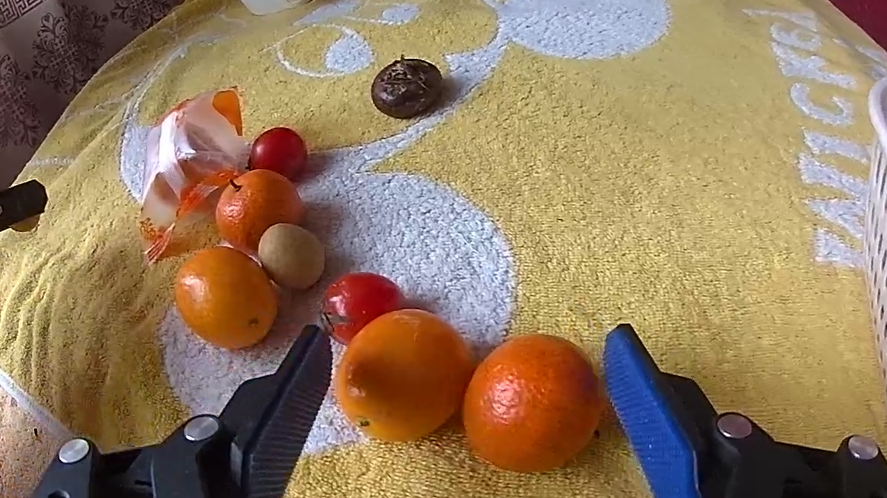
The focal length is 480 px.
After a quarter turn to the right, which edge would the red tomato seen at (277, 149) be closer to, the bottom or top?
Top
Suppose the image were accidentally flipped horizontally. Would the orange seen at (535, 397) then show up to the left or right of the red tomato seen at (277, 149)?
Left
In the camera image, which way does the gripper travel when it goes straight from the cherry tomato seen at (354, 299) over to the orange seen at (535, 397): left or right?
Right
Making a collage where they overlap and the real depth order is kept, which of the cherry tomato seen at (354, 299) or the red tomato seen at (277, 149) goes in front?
The cherry tomato
